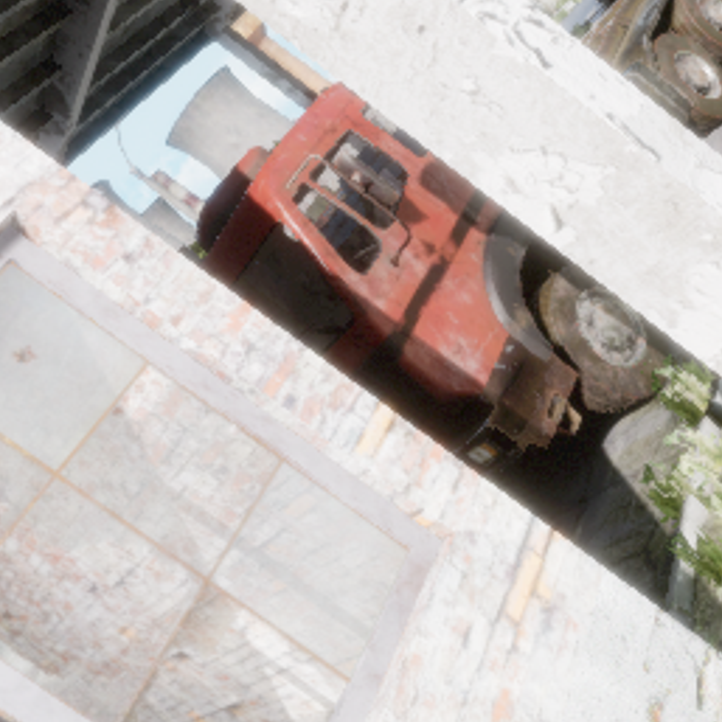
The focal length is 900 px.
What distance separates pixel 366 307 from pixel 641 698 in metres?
3.21

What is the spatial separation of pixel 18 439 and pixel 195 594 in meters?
1.41

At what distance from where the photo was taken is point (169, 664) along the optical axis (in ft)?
22.8

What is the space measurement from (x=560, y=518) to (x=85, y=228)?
5.30 m

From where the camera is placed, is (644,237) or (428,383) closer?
(644,237)

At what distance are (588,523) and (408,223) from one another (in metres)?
2.76

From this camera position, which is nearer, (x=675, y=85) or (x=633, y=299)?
(x=633, y=299)

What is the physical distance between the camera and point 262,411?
3.82 m

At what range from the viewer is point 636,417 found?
763 centimetres

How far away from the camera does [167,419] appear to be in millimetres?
4254

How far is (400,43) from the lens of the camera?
10.2 feet

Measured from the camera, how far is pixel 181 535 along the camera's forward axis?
5.15 m

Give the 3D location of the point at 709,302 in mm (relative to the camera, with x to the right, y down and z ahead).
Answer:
(1330, -239, 3350)

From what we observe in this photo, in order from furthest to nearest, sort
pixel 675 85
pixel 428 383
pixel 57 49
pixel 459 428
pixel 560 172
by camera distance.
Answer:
pixel 57 49, pixel 675 85, pixel 459 428, pixel 428 383, pixel 560 172

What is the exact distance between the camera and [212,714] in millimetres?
7385

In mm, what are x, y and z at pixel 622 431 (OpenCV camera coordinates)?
(2242, 549, 7705)

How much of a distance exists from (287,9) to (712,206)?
169 centimetres

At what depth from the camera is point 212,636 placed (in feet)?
20.0

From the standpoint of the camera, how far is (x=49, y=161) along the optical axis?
3.70 meters

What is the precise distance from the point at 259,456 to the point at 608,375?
13.0 feet

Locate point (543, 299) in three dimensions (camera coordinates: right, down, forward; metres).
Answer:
(1.53, -0.55, 7.38)

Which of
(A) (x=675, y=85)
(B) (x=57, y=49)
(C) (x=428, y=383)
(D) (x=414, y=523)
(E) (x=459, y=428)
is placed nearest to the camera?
(D) (x=414, y=523)
